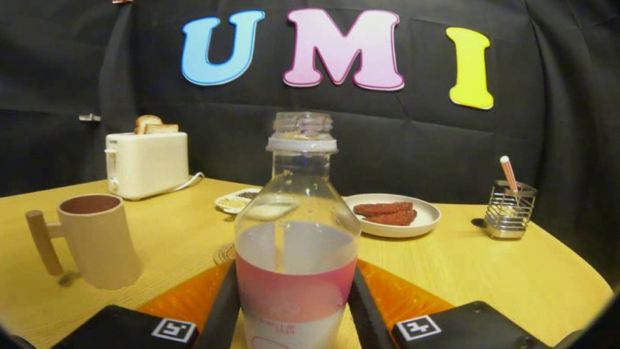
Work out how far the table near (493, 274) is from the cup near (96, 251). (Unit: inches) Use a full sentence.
The vector from the table near (493, 274) to the cup near (96, 251) has a length of 17.5 inches.
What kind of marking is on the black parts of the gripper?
They carry square black-and-white markers that look like simple printed codes.
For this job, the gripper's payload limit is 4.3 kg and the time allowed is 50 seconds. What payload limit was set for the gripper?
4.3 kg
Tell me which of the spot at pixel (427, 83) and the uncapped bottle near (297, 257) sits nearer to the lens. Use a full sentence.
Of the uncapped bottle near (297, 257) and the spot at pixel (427, 83), the one nearer the lens is the uncapped bottle near (297, 257).
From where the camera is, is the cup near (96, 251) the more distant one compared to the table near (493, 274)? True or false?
false
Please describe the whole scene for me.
A gripper with orange and black parts is positioned around an uncapped bottle with a pink and white lower part. Behind it on a light wooden table are a mug, a white toaster with bread in it, dishes and a wire holder. Colourful letters hang on a black cloth backdrop.
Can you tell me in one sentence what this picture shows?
A gripper is around a clear, open bottle at a wooden table set with a mug, a toaster and some dishes.
